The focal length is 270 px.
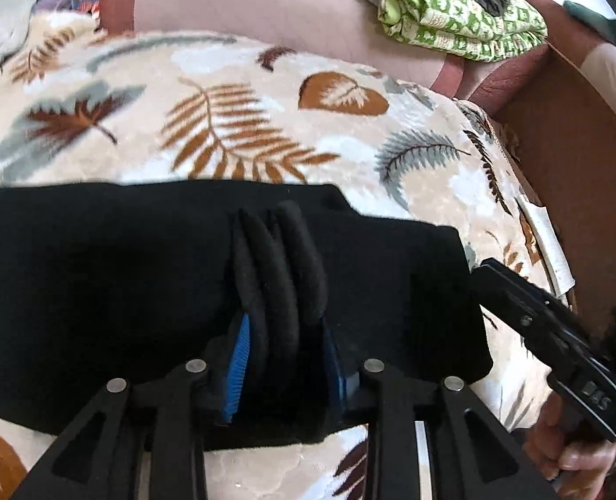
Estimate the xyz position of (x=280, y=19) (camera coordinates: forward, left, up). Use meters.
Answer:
(0.336, 0.037, 0.396)

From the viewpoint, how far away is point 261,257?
4.57 inches

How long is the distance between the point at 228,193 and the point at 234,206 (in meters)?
0.013

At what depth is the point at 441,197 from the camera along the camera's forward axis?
0.269 metres

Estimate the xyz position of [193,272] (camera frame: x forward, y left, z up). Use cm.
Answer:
(11.3, 5.1, -1.0)

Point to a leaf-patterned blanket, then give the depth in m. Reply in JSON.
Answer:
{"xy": [233, 133], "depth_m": 0.207}

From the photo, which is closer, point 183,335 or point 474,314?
point 183,335

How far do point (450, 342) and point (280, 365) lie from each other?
12.0cm

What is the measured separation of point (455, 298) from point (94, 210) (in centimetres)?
23.2

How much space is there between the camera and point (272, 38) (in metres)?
0.366

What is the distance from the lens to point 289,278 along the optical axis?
0.377 feet

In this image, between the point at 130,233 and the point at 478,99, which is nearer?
the point at 130,233

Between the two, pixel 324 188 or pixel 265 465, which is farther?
pixel 324 188

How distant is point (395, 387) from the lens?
0.221 feet

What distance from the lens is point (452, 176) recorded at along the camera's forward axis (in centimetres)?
29.8

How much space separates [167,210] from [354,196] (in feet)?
0.481

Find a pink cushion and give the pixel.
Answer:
[254,6]

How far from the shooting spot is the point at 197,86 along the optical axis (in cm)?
22.3

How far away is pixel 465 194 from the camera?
288mm
